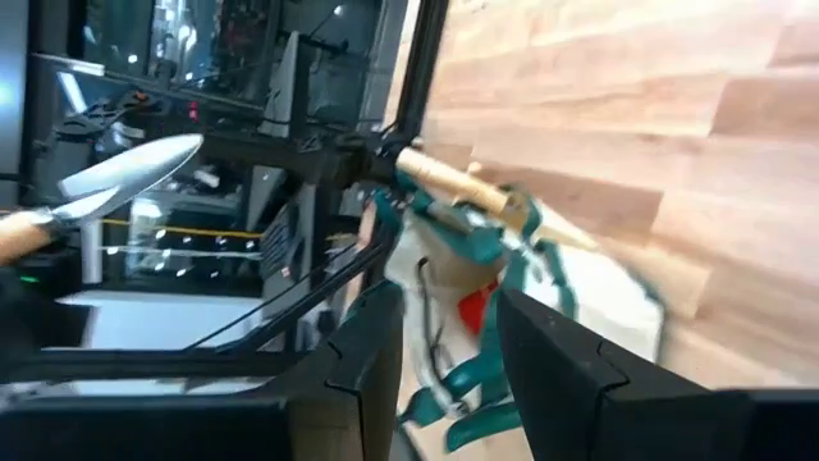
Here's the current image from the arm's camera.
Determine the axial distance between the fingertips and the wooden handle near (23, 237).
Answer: 197 millimeters
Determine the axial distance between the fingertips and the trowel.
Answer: 292 millimeters
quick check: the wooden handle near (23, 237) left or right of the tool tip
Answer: Left
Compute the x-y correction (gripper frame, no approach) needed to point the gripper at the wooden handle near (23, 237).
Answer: Left: 315 millimeters, down: 60 millimeters
